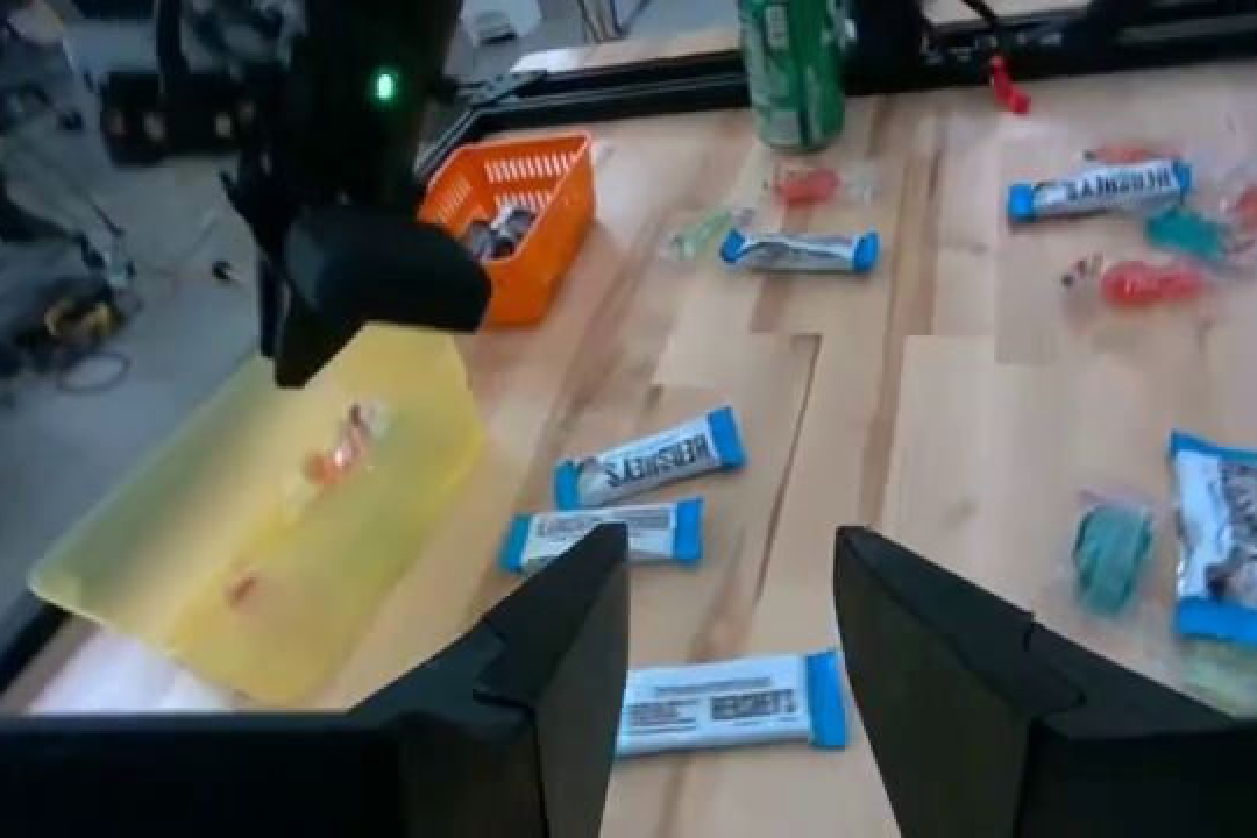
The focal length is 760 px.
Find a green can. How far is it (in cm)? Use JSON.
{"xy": [806, 82], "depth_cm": 50.4}
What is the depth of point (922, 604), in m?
0.079
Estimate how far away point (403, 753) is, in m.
0.034
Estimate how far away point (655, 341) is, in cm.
44.0
